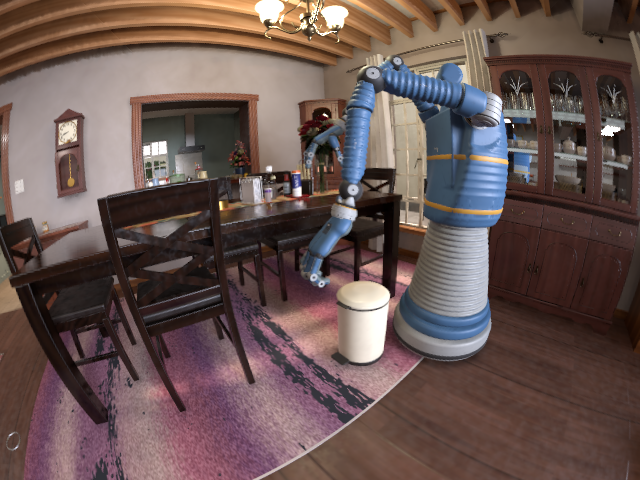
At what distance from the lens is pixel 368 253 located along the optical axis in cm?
268.7

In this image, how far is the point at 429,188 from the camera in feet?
3.615

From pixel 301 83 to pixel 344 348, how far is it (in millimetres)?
3021

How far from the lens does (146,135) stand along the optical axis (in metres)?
4.316

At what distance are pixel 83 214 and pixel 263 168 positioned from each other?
2.026 m

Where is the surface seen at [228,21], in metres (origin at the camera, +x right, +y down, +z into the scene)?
(-0.818, -1.953, 1.474)

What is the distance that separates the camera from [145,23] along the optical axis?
1054 mm

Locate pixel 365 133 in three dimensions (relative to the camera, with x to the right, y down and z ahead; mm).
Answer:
(148, -347, 742)

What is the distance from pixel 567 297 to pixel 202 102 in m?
3.613

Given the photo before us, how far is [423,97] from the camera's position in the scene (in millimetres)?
703

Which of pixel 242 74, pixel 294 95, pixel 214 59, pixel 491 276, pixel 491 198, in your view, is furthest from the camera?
pixel 294 95

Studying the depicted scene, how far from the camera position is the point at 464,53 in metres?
1.473

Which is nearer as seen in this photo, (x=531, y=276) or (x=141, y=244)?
(x=141, y=244)

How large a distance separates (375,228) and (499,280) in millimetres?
1055

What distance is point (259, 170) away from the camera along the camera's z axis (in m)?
2.639

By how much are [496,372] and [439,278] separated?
61.0 cm

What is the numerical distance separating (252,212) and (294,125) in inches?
85.52

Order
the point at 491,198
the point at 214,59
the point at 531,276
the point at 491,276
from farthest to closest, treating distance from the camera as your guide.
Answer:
1. the point at 214,59
2. the point at 491,276
3. the point at 531,276
4. the point at 491,198

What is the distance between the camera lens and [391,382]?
0.978 m

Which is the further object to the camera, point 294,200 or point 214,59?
point 214,59

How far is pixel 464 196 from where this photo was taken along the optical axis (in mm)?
862

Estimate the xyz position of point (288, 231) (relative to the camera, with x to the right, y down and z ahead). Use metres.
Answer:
(-0.144, -0.039, 1.116)

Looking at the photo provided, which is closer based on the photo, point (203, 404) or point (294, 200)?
point (203, 404)
